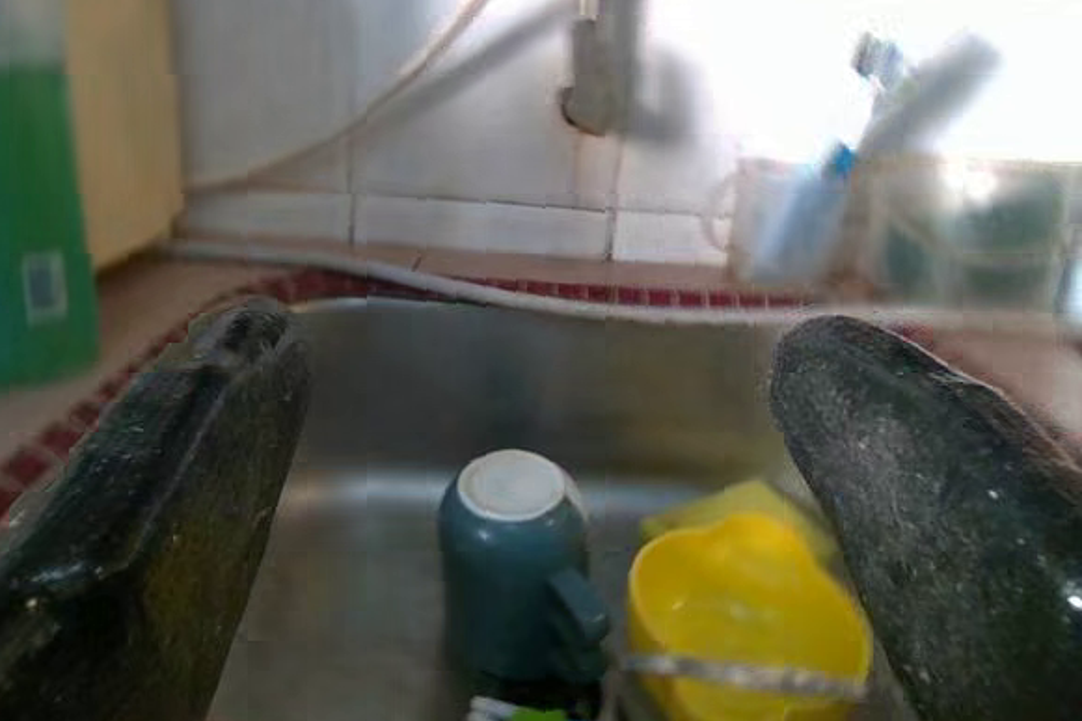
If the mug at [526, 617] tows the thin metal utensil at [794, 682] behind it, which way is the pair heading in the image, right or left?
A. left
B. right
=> A. left
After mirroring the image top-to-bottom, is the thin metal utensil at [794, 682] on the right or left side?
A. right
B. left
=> A. right
